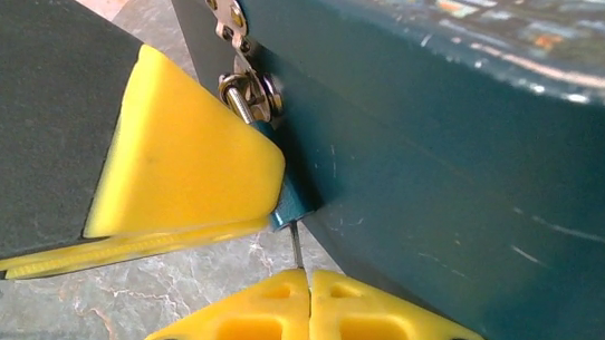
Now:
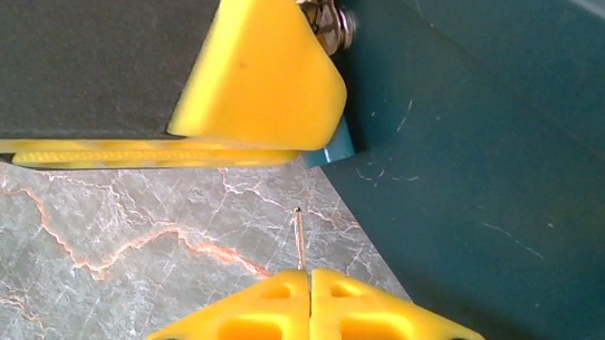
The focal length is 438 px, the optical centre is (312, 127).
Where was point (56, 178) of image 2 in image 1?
[119, 294]
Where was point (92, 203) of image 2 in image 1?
[152, 315]
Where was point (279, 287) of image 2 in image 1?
moved
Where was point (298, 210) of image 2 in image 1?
hidden
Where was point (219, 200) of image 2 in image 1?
hidden
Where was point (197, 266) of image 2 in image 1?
out of view
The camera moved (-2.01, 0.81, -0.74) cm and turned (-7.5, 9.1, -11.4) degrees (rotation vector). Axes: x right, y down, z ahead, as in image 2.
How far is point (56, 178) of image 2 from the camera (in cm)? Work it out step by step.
Same point in image 1: (119, 294)
Lens distortion: small
With the camera's turn undone = (119, 294) rotated by (7.5, -9.1, 11.4) degrees = (12, 193)
Shift in x = 12 − 56 = -44 px
Pixels from centre = 12 − 312 = -300 px
Depth = (focal length × move right − pixels from centre × move ahead) / shift = (438 × (-2.01) − (-300) × (-0.74)) / (-44) = (-880.38 − 222) / (-44) = -1102.38 / (-44) = 25.1 cm
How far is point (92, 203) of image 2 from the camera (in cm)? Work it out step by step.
Same point in image 1: (152, 315)
Lens distortion: small
With the camera's turn undone = (152, 315) rotated by (7.5, -9.1, 11.4) degrees = (46, 220)
Shift in x = 46 − 92 = -46 px
Pixels from centre = 46 − 312 = -266 px
Depth = (focal length × move right − pixels from centre × move ahead) / shift = (438 × (-2.01) − (-266) × (-0.74)) / (-46) = (-880.38 − 196.84) / (-46) = -1077.22 / (-46) = 23.4 cm
